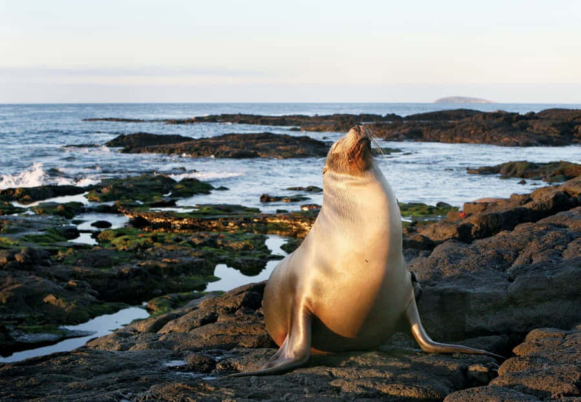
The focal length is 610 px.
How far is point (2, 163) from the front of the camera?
3831cm

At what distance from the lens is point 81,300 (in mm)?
9984

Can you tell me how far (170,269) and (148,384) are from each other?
788 centimetres

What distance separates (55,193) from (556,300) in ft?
69.4

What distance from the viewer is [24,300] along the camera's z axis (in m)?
9.55

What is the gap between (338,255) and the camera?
4.84 m

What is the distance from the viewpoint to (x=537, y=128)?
57.0m

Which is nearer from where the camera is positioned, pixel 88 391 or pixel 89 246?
pixel 88 391

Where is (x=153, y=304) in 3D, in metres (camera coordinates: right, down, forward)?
(-2.29, 1.72, 10.19)

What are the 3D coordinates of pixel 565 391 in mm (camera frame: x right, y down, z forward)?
(1716, 1189, 3801)

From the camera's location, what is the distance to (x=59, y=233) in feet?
52.5

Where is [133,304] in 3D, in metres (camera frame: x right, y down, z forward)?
(-2.69, 1.78, 10.47)

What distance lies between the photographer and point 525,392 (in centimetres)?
389

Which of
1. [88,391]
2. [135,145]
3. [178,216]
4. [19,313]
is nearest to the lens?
[88,391]

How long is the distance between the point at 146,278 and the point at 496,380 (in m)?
8.44

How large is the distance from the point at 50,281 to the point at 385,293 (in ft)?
24.4

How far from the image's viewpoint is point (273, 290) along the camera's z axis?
5.57m

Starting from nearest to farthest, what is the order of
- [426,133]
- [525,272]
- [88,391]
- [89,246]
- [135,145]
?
[88,391] → [525,272] → [89,246] → [135,145] → [426,133]

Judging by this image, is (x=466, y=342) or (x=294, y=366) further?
(x=466, y=342)

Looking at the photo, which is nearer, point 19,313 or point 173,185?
point 19,313

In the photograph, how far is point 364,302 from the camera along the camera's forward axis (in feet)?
15.7

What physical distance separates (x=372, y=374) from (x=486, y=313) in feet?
6.63

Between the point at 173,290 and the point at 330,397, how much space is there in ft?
25.4
